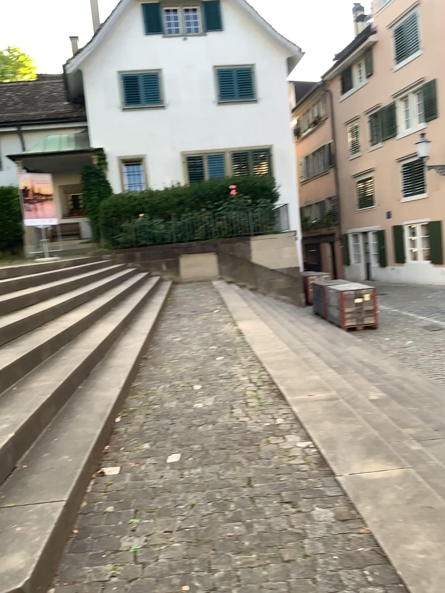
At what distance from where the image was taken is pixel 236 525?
195 centimetres

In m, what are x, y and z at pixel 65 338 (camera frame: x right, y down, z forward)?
(-1.39, 0.43, 4.42)

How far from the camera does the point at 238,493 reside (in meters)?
2.19

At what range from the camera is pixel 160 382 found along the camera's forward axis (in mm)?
4012

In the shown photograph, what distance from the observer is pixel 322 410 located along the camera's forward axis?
3129 millimetres

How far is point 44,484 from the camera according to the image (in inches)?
83.7

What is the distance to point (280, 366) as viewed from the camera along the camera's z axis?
422 cm

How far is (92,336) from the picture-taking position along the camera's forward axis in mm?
4781

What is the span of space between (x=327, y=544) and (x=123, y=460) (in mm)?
1187

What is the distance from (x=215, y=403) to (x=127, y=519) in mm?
1422

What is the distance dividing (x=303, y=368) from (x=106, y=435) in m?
1.91

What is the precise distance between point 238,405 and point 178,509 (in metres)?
1.28

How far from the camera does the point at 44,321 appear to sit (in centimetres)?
468

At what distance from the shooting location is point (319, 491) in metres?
2.15

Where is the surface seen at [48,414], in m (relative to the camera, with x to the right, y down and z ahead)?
(-0.98, 0.71, 2.81)

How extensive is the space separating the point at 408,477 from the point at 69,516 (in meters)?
1.45

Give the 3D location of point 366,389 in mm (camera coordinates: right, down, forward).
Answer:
(1116, 765, 3832)

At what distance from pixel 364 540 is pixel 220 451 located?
0.99m
